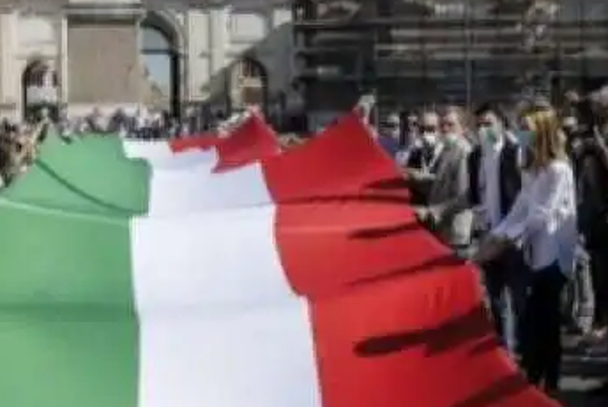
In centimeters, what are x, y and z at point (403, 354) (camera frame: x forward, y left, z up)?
(842, -44, -67)

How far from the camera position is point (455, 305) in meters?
8.76

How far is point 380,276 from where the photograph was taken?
29.2ft

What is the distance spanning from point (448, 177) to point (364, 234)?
10.0ft

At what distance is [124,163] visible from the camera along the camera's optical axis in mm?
12797

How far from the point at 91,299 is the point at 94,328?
245 millimetres

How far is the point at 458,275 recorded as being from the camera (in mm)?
8893

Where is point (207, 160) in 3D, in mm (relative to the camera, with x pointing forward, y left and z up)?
(13691, 697, 313)

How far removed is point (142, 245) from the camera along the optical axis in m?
9.15

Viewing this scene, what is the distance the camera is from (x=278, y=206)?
10.1 meters

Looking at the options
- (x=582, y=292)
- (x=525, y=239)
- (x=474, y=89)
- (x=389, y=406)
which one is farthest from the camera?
(x=474, y=89)

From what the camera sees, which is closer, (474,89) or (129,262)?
(129,262)

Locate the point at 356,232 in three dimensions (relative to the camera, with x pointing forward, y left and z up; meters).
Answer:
(9.71, -0.27, -0.15)

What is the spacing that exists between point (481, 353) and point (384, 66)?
199ft

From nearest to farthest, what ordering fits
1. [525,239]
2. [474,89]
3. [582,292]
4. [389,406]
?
[389,406], [525,239], [582,292], [474,89]

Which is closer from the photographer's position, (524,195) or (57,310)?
(57,310)

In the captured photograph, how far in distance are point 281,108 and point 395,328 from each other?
68747mm

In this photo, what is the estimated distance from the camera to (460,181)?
41.6 ft

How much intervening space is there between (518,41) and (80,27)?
40016mm

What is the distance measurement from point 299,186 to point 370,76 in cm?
5904

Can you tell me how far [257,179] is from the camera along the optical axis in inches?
456

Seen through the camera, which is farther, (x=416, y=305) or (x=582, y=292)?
(x=582, y=292)

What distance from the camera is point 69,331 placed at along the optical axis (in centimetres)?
818
